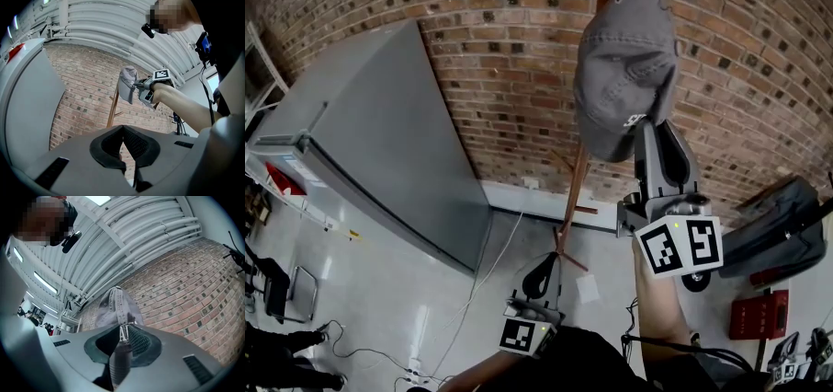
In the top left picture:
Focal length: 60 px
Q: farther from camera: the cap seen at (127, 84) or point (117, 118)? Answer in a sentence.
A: Of the cap seen at (127, 84) and point (117, 118), the one sitting further away is point (117, 118).
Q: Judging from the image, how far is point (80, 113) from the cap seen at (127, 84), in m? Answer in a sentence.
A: Going straight from point (80, 113) to the cap seen at (127, 84) covers 0.606 m.
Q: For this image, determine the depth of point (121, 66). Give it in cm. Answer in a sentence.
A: The camera sees point (121, 66) at a depth of 102.2 cm.
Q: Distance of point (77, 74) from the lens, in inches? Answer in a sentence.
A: The depth of point (77, 74) is 26.1 in.
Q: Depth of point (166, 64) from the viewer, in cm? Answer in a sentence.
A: In this image, the depth of point (166, 64) is roughly 102.4 cm.
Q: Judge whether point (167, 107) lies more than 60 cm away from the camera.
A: Yep.
